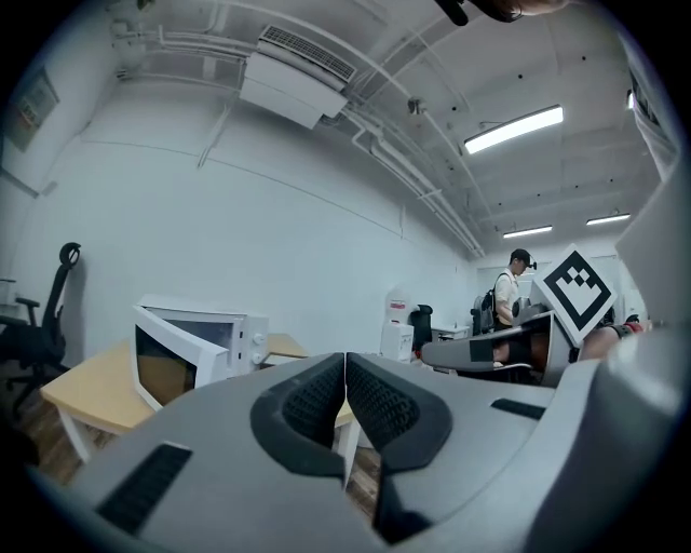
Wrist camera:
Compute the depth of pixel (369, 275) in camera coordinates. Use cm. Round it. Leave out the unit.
215
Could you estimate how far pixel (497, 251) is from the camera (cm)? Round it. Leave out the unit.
442
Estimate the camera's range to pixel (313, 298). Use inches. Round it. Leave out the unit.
65
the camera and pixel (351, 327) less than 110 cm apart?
no
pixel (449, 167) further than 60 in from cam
yes
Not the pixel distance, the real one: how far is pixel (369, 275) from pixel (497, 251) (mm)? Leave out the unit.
5431
